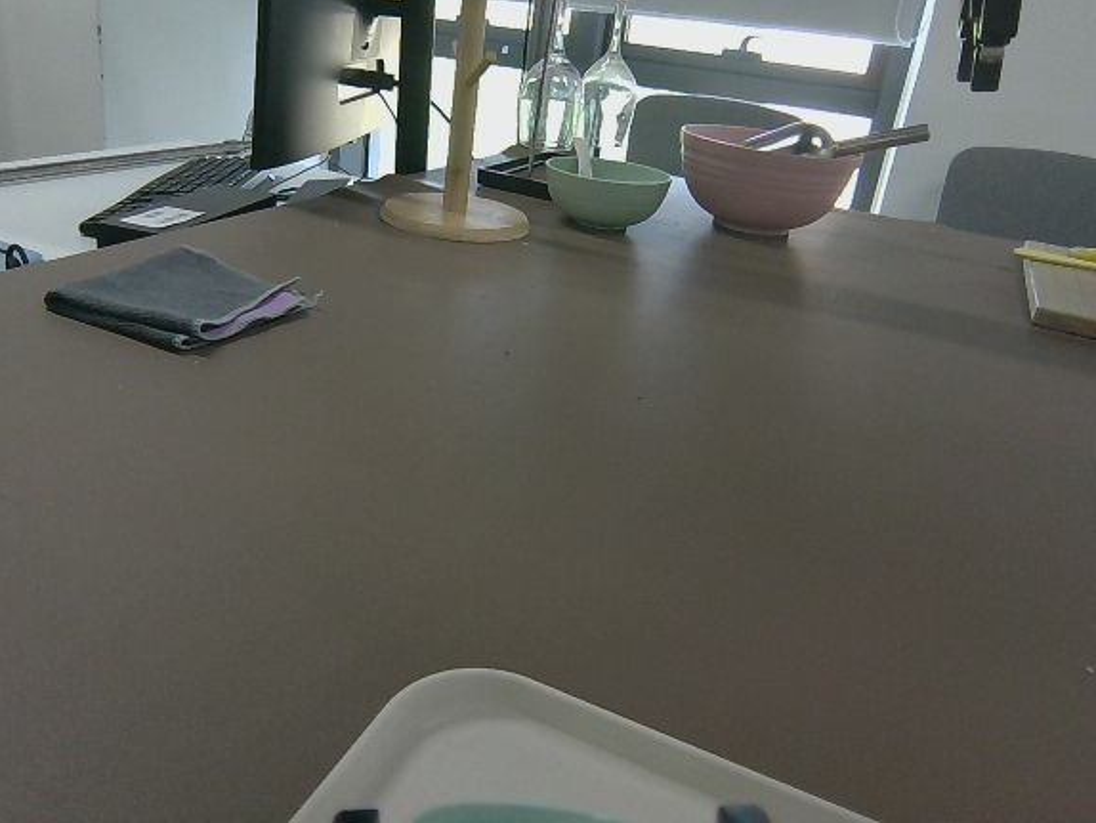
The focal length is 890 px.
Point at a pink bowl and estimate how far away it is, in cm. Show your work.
Position in the image: (755, 191)
Edge pixels: (681, 162), (833, 202)
Size in pixels = sqrt((833 - 681)**2 + (202 - 162)**2) = 157 px
True size ~ 16.5 cm
Distance = focal length * true size / size in pixels = 890 * 16.5 / 157 = 93.5 cm
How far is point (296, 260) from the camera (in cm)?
71.7
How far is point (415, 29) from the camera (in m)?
1.07
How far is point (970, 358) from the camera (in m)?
0.67
